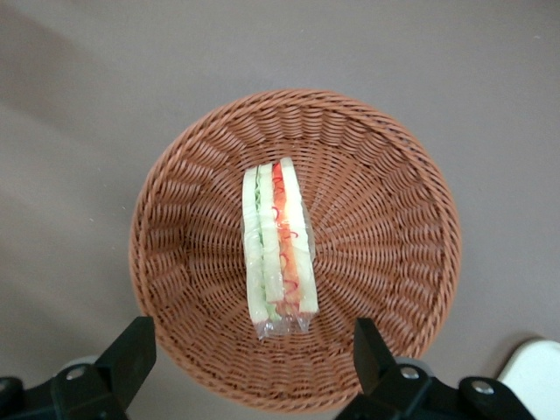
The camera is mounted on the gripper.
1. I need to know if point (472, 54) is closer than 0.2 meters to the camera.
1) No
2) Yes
1)
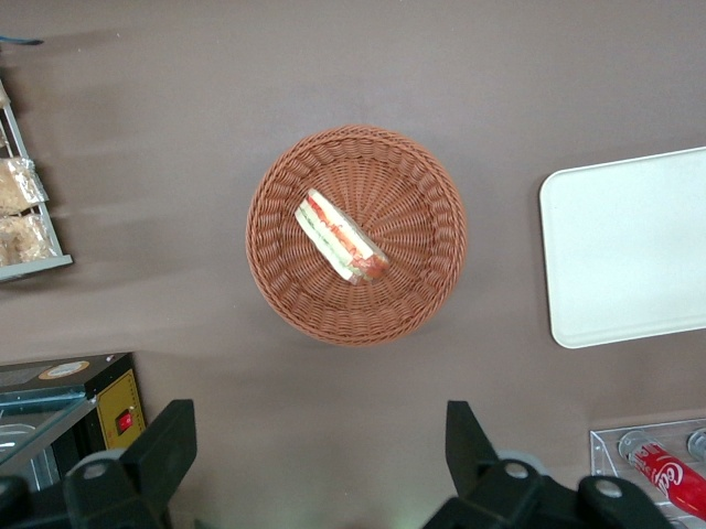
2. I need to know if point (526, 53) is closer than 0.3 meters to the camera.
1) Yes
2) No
2)
